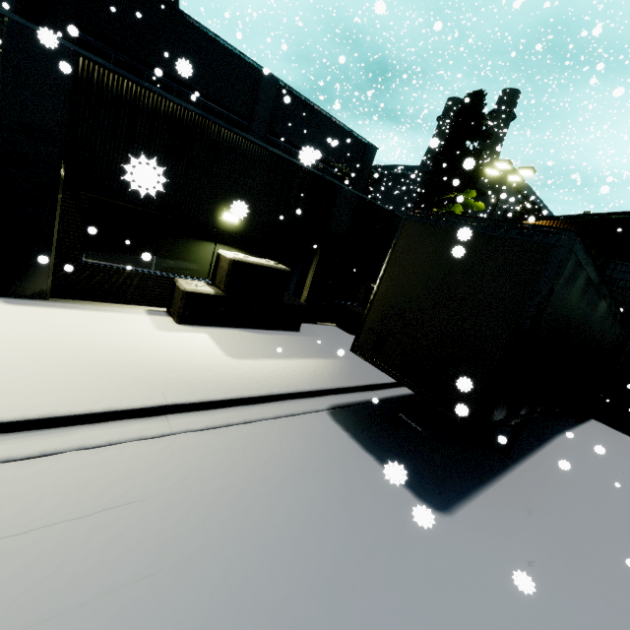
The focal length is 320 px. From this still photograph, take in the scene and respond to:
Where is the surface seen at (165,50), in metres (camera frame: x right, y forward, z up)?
(-6.13, 12.95, 10.87)

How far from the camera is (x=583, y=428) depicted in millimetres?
11734

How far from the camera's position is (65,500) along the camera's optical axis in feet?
10.5

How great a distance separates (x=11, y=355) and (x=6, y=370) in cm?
46

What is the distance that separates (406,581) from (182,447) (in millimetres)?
3175

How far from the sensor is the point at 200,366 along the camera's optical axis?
6156 mm

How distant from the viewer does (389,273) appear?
5.75 meters

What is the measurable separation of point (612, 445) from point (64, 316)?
16599mm

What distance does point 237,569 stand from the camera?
3.07m

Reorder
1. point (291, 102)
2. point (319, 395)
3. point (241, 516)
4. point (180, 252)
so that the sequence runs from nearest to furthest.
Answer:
point (241, 516)
point (319, 395)
point (180, 252)
point (291, 102)

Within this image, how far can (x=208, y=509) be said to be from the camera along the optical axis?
3574mm

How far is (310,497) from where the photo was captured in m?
4.19

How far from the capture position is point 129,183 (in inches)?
285

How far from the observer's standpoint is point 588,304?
219 inches

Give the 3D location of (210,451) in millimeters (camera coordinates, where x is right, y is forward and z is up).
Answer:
(-1482, 4453, -1927)

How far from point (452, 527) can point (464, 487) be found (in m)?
1.15

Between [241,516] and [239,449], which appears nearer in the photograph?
[241,516]

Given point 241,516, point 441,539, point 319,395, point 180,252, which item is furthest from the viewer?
point 180,252

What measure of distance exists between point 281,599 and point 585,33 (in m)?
16.4

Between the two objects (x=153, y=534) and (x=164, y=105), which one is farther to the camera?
(x=164, y=105)

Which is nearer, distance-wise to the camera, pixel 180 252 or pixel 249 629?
pixel 249 629

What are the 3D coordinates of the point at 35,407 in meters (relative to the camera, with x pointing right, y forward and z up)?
(-3.41, 3.85, -1.12)

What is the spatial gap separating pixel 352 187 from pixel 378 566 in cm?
2109
